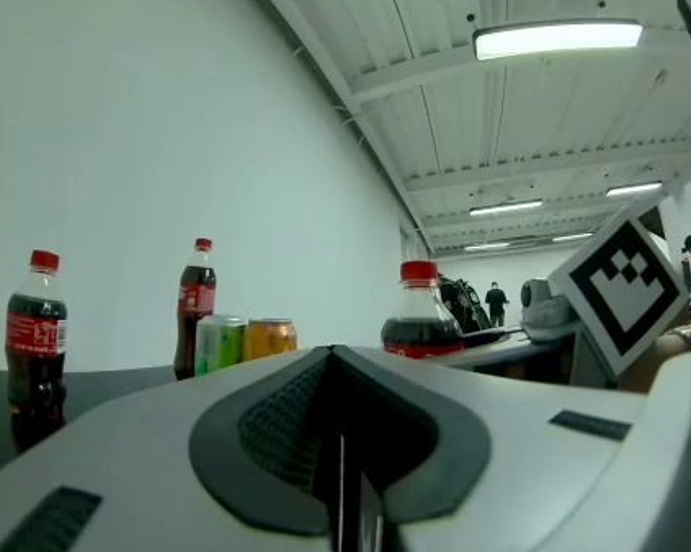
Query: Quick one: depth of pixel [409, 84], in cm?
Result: about 142.0 cm
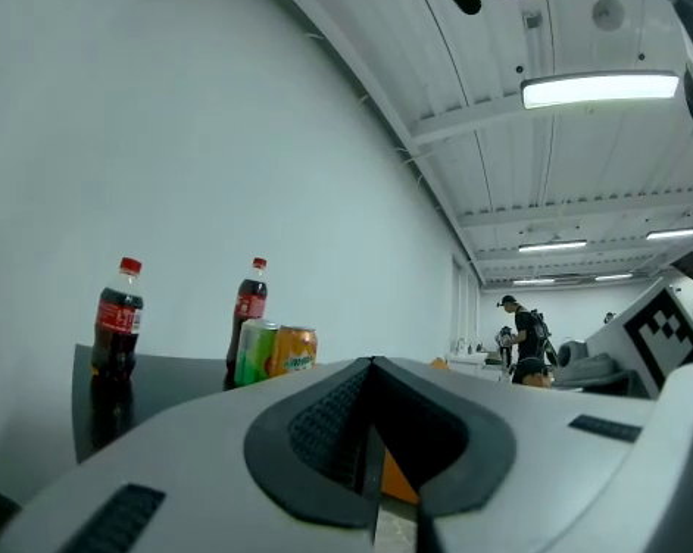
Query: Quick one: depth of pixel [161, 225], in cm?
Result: about 54.3 cm
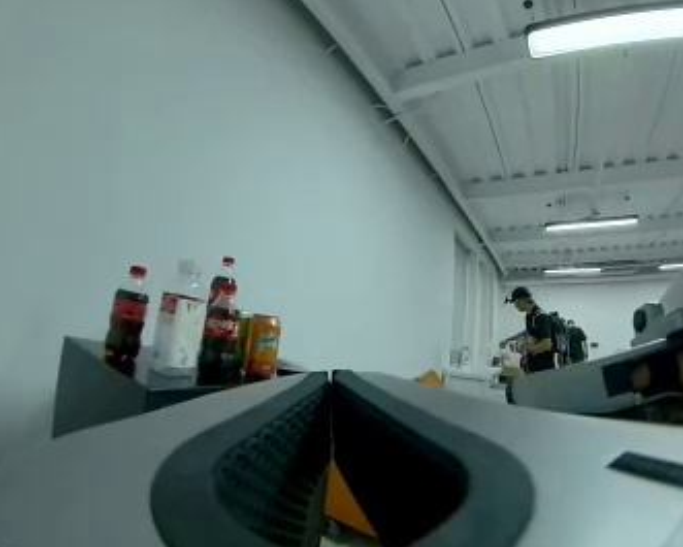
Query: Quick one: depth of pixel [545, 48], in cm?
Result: about 113.2 cm
